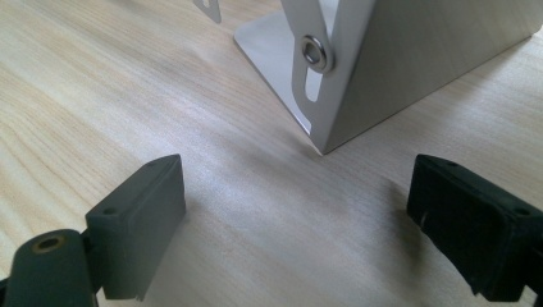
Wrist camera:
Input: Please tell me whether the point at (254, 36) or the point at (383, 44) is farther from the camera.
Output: Checking the point at (254, 36) against the point at (383, 44), the farther from the camera turns out to be the point at (254, 36).
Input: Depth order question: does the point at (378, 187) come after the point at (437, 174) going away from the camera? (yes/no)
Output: Yes.
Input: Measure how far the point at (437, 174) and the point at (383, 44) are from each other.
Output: Measured in 3D, the distance from the point at (437, 174) to the point at (383, 44) is 38mm.
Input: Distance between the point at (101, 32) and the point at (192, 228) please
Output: The point at (101, 32) and the point at (192, 228) sit about 124mm from each other.
